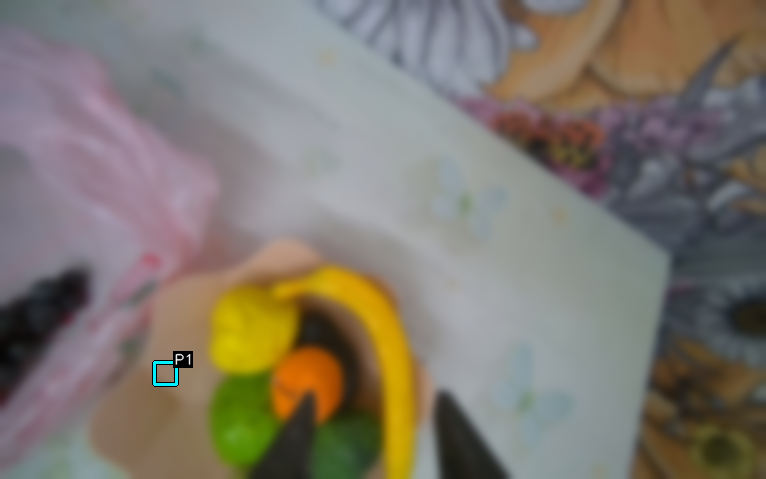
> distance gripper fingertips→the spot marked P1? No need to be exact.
approx. 22 centimetres
